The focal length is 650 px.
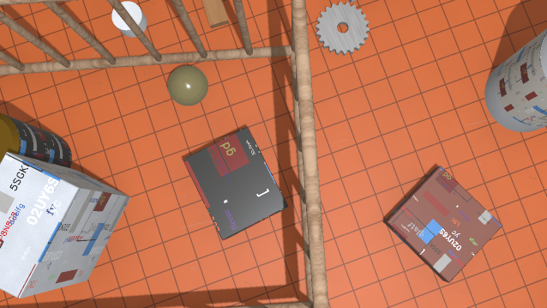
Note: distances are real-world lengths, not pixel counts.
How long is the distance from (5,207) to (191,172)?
0.181 meters

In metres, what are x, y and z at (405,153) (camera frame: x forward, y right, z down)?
(0.649, 0.133, -0.001)

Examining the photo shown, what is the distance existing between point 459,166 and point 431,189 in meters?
0.050

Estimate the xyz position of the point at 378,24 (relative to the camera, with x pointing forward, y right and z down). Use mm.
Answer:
(665, 108, -134)

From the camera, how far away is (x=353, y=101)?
656 mm

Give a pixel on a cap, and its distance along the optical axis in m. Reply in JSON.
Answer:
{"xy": [135, 14], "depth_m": 0.647}

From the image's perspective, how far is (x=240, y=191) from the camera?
620 mm

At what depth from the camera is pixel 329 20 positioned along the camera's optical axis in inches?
25.91

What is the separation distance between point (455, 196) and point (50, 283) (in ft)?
1.213

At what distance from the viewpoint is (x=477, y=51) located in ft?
2.161

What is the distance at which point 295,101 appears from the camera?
64.7cm

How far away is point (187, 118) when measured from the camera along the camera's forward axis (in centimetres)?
65.9

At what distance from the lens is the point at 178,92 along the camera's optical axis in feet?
2.052

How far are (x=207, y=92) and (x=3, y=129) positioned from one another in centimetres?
19.4

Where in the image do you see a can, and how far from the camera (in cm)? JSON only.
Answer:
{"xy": [1, 136], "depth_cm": 52.5}

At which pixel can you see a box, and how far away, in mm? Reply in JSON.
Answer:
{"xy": [38, 227], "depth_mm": 488}

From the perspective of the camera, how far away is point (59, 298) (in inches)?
25.31
